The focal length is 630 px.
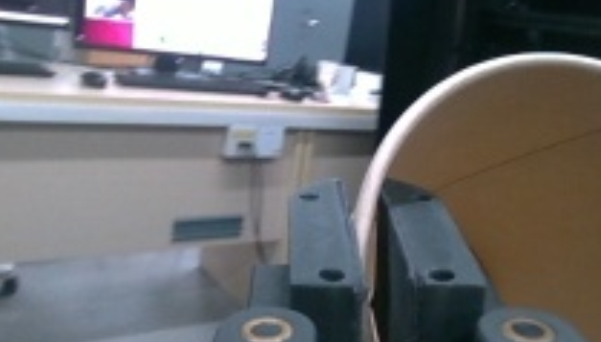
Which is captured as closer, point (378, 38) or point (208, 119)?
point (208, 119)

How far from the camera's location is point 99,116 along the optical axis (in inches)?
59.02

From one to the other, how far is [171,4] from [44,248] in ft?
2.625

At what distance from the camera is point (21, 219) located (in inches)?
58.21

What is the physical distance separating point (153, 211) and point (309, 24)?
387.2 centimetres

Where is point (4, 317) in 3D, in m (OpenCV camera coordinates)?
(-0.894, 0.443, 1.855)

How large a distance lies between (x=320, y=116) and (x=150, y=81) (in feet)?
1.619

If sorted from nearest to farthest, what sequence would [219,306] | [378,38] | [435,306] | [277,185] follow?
[435,306], [277,185], [219,306], [378,38]

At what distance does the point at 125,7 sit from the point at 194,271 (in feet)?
3.400

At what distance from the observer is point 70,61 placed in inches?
70.89

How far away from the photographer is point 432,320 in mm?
78

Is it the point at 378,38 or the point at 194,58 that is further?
the point at 378,38

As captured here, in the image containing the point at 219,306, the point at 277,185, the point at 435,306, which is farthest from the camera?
the point at 219,306

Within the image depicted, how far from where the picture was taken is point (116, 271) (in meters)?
2.280

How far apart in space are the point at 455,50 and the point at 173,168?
786mm

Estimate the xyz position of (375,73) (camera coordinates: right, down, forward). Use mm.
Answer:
(283, -369, 2389)

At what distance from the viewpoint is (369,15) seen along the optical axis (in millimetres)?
2452

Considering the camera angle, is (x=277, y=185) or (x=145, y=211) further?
(x=277, y=185)

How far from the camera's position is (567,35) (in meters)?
1.471

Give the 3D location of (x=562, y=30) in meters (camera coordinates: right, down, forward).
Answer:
(0.609, -0.327, 1.467)

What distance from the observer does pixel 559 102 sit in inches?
5.37

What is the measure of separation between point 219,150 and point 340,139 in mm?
395

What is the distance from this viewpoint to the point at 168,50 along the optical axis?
1.898 meters
